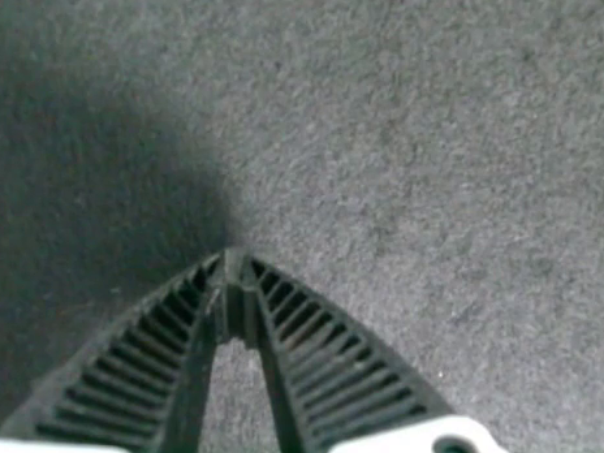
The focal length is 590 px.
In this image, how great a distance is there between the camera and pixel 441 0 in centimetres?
11.9

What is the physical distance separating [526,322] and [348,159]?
5.3 cm

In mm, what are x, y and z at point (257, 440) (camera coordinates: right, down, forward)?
(-10, 45, 129)

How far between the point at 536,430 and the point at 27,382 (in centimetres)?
10.9

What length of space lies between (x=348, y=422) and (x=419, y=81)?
7.2 centimetres

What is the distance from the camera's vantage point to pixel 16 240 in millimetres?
117

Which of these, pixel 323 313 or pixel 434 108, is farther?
pixel 434 108

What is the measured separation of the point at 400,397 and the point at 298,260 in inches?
1.76

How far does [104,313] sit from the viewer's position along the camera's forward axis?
0.397ft

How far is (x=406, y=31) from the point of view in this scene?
119 mm

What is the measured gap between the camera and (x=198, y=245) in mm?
121

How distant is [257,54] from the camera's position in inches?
4.57

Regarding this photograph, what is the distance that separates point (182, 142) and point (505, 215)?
0.229 feet

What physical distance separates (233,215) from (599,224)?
3.11 inches

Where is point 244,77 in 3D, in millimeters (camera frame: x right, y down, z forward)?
(-12, -30, 116)

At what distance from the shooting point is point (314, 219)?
122mm

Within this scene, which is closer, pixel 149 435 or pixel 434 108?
pixel 149 435

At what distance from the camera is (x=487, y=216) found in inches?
5.00

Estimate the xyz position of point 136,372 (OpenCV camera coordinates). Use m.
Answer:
(-0.024, 0.021, 0.085)

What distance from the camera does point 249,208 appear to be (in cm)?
12.0

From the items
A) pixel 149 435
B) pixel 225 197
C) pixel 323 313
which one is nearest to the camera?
pixel 149 435

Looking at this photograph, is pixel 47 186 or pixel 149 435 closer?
pixel 149 435

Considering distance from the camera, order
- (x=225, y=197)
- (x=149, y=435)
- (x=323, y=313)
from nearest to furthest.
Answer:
(x=149, y=435) → (x=323, y=313) → (x=225, y=197)
